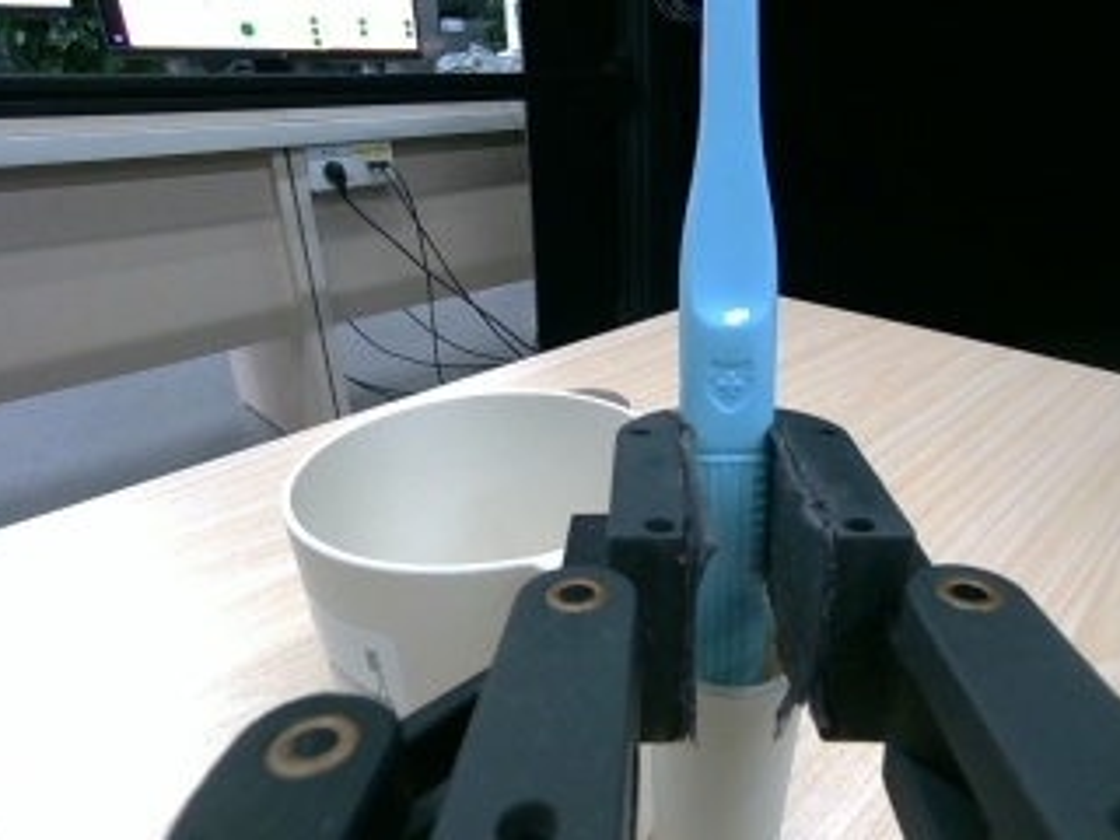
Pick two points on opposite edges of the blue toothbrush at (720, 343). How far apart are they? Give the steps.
Real size: about 1.2 cm
Opposite edges: (680, 343), (775, 343)
Size in pixels = 775 - 680 = 95 px
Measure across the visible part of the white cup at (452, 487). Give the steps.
Real size: about 7.3 cm
Opposite edges: (326, 651), (525, 394)
Size in pixels = sqrt((525 - 326)^2 + (651 - 394)^2) = 325 px
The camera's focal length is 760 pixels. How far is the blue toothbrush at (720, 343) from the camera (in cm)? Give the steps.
Distance = focal length * real size / size in pixels = 760 * 1.2 / 95 = 9.6 cm
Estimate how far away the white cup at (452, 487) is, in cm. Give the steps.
Distance = focal length * real size / size in pixels = 760 * 7.3 / 325 = 17.1 cm
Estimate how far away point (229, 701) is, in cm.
22.2
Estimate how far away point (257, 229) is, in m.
1.386
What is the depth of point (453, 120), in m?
1.540
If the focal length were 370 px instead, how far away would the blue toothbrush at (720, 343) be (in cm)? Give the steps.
Distance = focal length * real size / size in pixels = 370 * 1.2 / 95 = 4.7 cm
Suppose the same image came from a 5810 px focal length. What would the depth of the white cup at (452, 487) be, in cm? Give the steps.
Distance = focal length * real size / size in pixels = 5810 * 7.3 / 325 = 130.5 cm
